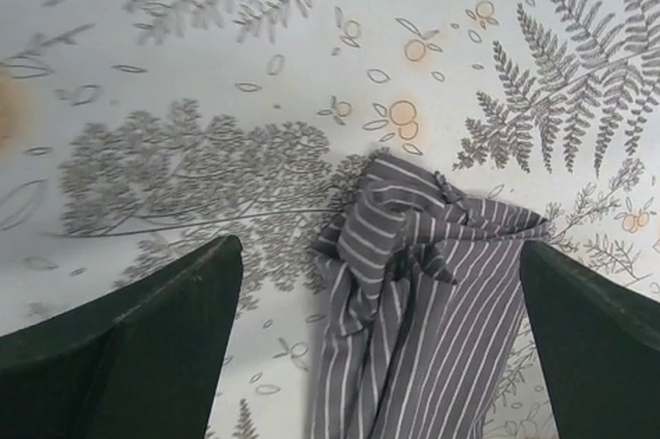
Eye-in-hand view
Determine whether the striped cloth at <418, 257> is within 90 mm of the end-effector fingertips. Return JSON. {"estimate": true}
